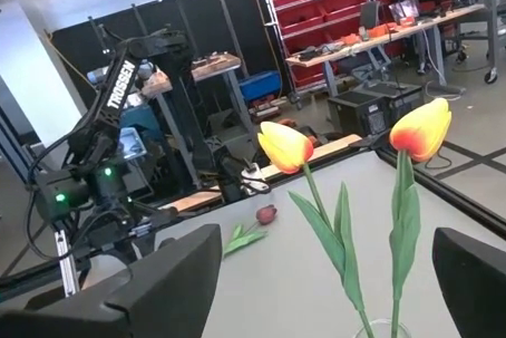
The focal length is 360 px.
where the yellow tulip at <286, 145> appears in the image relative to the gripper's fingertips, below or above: above
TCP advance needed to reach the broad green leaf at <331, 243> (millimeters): 156
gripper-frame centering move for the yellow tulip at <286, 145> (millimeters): left: 19 / down: 21
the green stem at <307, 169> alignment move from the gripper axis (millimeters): left: 3 / down: 41
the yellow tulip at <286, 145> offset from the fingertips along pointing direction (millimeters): 179
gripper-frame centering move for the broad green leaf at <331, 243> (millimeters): right: 17 / down: 96
